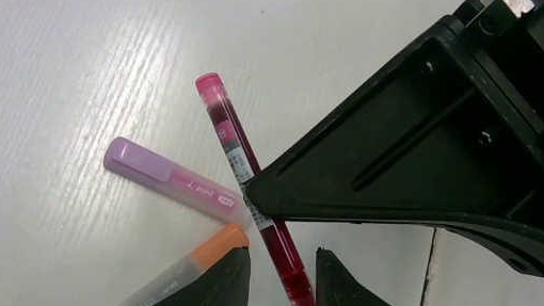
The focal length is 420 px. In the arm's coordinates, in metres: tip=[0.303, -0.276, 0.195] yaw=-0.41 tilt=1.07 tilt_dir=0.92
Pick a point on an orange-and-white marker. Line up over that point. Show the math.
Orange-and-white marker: at (181, 271)
Spot straight below the gripper: (278, 259)
Gap right in the picture: about -0.007 m
Gap up in the picture: about -0.005 m
Picture right, in the arm's axes = (cos(yaw), sin(yaw)) = (cos(-0.41), sin(-0.41)) = (0.917, -0.399)
Picture up, in the arm's axes = (-sin(yaw), cos(yaw)) = (0.399, 0.917)
Move = gap right * picture right + gap up * picture up = -0.007 * (0.917, -0.399) + (-0.005) * (0.399, 0.917) = (-0.008, -0.002) m
New position = tip + move = (0.303, -0.276) + (-0.008, -0.002) = (0.295, -0.278) m
Length of the move = sqrt((-0.008)^2 + (-0.002)^2) = 0.008 m
Already lined up (within 0.02 m)? 0.008 < 0.02, so yes
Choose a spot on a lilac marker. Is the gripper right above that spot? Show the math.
Lilac marker: at (171, 175)
Spot straight below the gripper: (278, 259)
Gap right in the picture: about -0.018 m
Gap up in the picture: about 0.064 m
Picture right, in the arm's axes = (cos(yaw), sin(yaw)) = (cos(-0.41), sin(-0.41)) = (0.917, -0.399)
Picture up, in the arm's axes = (-sin(yaw), cos(yaw)) = (0.399, 0.917)
Move = gap right * picture right + gap up * picture up = -0.018 * (0.917, -0.399) + 0.064 * (0.399, 0.917) = (0.009, 0.066) m
New position = tip + move = (0.303, -0.276) + (0.009, 0.066) = (0.312, -0.210) m
Length of the move = sqrt(0.009^2 + 0.066^2) = 0.067 m
Lined up (within 0.02 m)? 0.067 >= 0.02, so no
